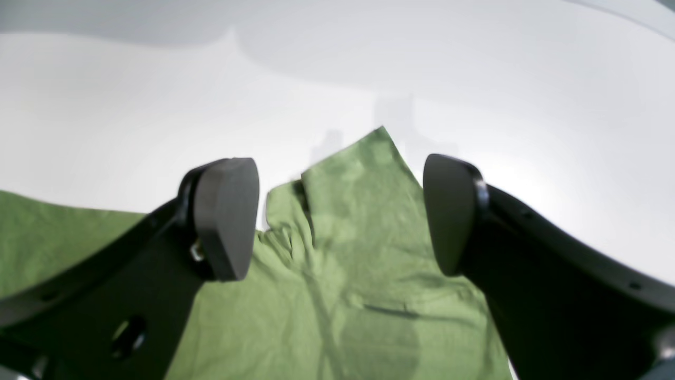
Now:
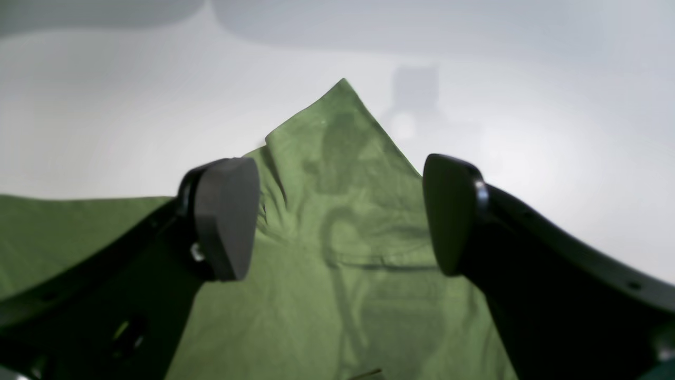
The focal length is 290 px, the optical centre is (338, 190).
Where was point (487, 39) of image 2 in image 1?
[491, 95]
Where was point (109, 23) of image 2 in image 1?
[131, 35]
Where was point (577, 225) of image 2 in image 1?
hidden
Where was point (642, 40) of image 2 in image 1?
[625, 110]
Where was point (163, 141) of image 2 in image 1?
[173, 156]
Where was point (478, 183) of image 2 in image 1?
on the gripper
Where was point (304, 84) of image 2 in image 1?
[320, 116]
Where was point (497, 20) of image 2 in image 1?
[501, 79]
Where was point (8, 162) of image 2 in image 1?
[3, 161]
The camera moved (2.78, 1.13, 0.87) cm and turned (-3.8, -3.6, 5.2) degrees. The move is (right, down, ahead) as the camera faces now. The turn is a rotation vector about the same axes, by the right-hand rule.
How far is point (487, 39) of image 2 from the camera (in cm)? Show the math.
Same point in image 1: (491, 95)
Lens distortion: small
Without the rotation = (491, 95) rotated by (3.8, 3.6, -5.2) degrees = (509, 54)
Shift in x = 509 − 487 = 22 px
Pixels from centre = 509 − 338 = 171 px
Depth = (focal length × move right − pixels from centre × move ahead) / shift = (290 × 2.78 − 171 × 0.87) / 22 = (806.2 − 148.77) / 22 = 657.43 / 22 = 29.9 cm
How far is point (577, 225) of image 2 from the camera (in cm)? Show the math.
Same point in image 1: hidden, so can't triangulate
Estimated depth ≈ 27.5 cm
